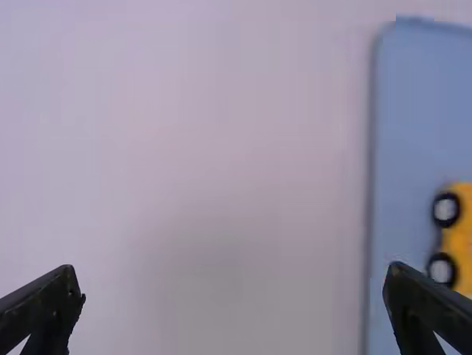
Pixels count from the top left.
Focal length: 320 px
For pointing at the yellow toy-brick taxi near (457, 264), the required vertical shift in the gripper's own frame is down.
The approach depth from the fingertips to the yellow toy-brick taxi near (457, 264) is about 4.2 in.
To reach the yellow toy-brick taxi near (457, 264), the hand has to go right.
